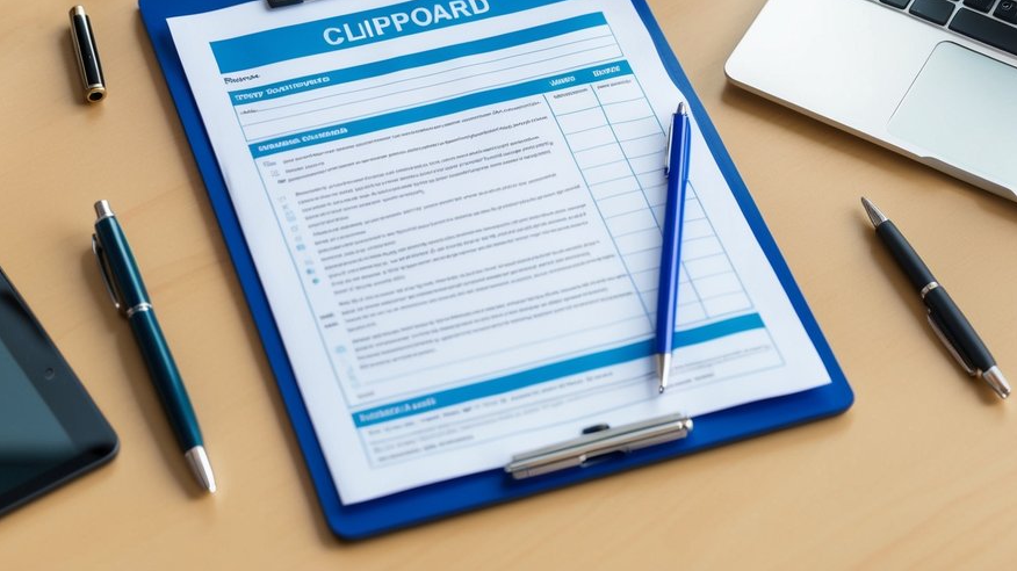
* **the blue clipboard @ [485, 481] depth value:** 88.0 cm
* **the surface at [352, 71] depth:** 100.3 cm
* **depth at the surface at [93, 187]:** 97.3 cm
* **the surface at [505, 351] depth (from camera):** 91.0 cm
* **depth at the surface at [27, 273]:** 94.3 cm
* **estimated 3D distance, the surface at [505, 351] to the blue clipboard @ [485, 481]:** 6.1 cm
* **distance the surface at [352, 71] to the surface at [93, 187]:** 13.6 cm
